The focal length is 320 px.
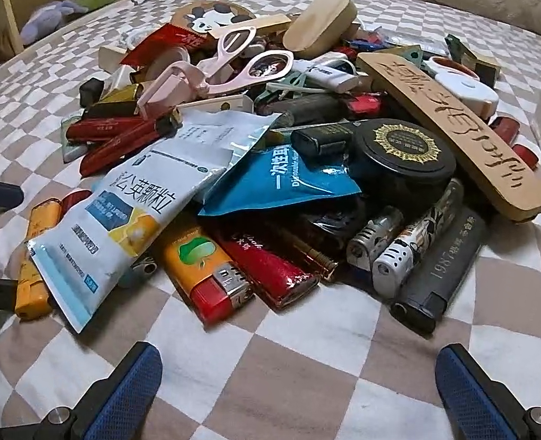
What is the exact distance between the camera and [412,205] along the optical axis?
0.421 feet

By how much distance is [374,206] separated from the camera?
0.434 ft

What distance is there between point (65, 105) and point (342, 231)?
0.35 meters

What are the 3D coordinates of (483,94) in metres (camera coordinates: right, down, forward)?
(0.147, -0.094, 0.182)

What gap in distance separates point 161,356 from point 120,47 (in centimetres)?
44.7

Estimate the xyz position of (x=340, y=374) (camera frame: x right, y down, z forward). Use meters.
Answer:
(0.022, 0.050, 0.096)

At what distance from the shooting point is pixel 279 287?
0.12 metres

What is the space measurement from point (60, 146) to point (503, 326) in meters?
0.33

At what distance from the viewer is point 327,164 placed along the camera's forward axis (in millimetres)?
152

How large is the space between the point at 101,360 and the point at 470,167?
0.602 feet

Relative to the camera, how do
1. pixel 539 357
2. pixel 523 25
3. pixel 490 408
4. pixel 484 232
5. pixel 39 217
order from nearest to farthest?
pixel 490 408, pixel 539 357, pixel 484 232, pixel 39 217, pixel 523 25

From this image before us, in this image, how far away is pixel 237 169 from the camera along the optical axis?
0.499 feet

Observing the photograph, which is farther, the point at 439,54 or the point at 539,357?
the point at 439,54

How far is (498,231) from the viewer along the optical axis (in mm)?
135

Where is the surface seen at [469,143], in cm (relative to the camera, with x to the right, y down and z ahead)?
(10.2, -4.3, 14.4)

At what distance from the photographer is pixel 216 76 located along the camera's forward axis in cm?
23.3

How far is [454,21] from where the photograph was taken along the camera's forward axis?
50.0cm

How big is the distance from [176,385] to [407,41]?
0.35m

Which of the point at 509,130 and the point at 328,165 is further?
the point at 509,130

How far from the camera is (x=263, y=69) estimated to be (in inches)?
9.40

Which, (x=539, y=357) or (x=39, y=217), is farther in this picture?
(x=39, y=217)

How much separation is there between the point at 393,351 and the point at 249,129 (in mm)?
122

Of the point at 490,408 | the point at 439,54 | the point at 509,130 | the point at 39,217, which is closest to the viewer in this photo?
the point at 490,408
